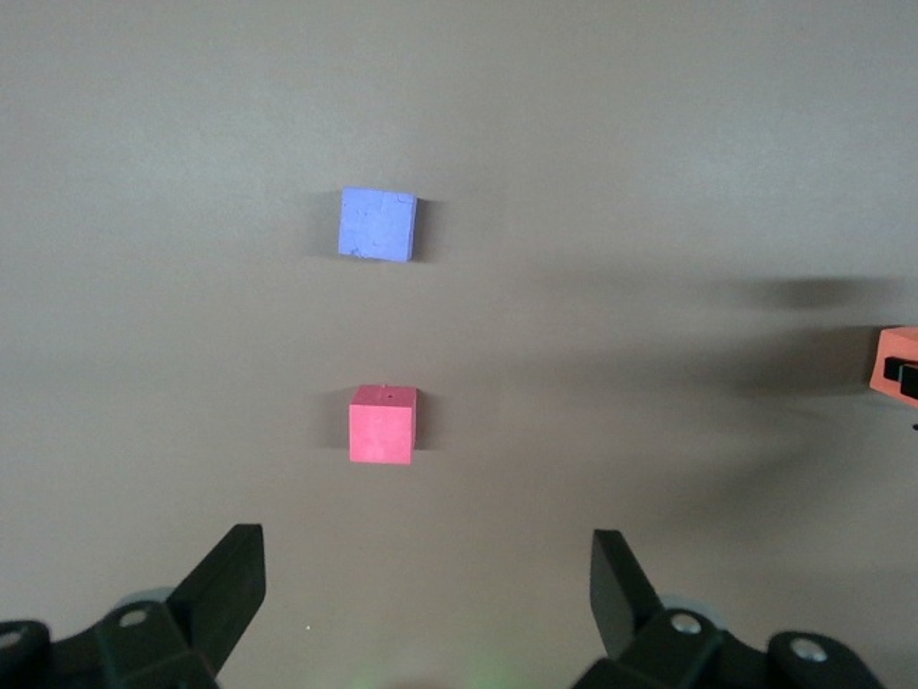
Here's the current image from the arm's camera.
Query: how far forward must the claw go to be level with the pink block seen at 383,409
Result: Still 363 mm.
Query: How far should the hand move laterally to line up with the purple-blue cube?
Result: 65 mm left, more or less.
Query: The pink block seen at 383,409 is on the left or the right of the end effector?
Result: Left.
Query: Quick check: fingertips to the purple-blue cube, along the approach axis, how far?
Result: Around 336 mm to go.
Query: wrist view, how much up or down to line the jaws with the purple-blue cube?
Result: Moving 148 mm up aligns it.
